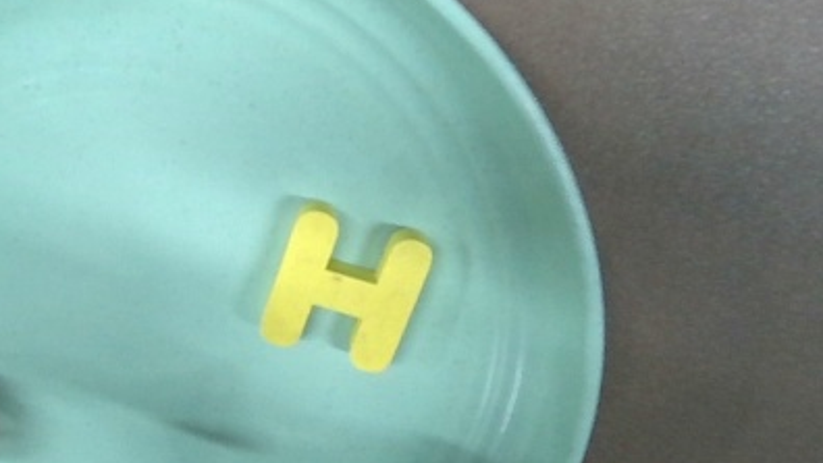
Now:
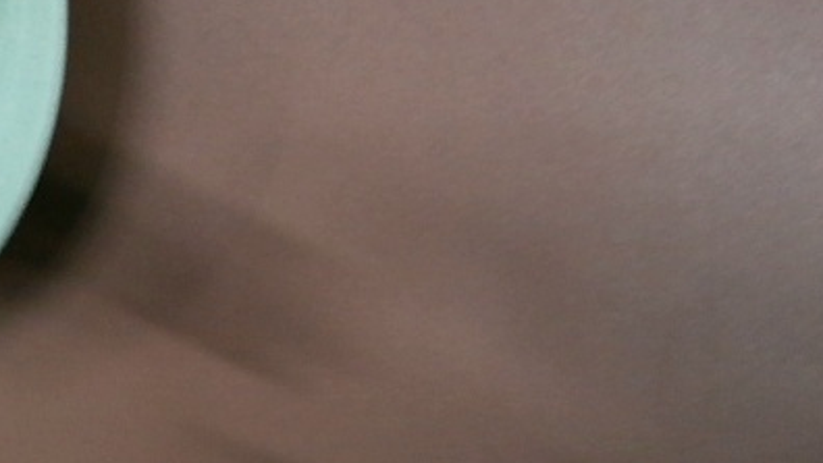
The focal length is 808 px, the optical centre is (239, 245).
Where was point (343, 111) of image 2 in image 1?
[814, 387]
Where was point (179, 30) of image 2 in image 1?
[638, 328]
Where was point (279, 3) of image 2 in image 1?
[751, 294]
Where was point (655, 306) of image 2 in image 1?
out of view
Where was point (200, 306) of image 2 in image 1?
out of view
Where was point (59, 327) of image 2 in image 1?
out of view
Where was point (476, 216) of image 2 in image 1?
out of view
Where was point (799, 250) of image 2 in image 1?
out of view
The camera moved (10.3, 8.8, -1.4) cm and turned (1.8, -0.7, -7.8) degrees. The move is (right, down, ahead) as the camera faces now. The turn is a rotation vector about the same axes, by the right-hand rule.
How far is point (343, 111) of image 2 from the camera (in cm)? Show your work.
In image 1: (814, 387)
Lens distortion: small
Corrected for the turn = (814, 387) rotated by (-1.8, 0.7, 7.8) degrees = (807, 494)
Shift in x = 807 − 343 = 464 px
Pixels from centre = 807 − 239 = 568 px
Depth = (focal length × move right − pixels from centre × move ahead) / shift = (808 × 10.3 − 568 × (-1.4)) / 464 = (8322.4 − (-795.2)) / 464 = 9117.6 / 464 = 19.7 cm
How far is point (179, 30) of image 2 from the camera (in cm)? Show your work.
In image 1: (638, 328)
Lens distortion: small
Corrected for the turn = (638, 328) rotated by (-1.8, 0.7, 7.8) degrees = (635, 409)
Shift in x = 635 − 179 = 456 px
Pixels from centre = 635 − 239 = 396 px
Depth = (focal length × move right − pixels from centre × move ahead) / shift = (808 × 10.3 − 396 × (-1.4)) / 456 = (8322.4 − (-554.4)) / 456 = 8876.8 / 456 = 19.5 cm
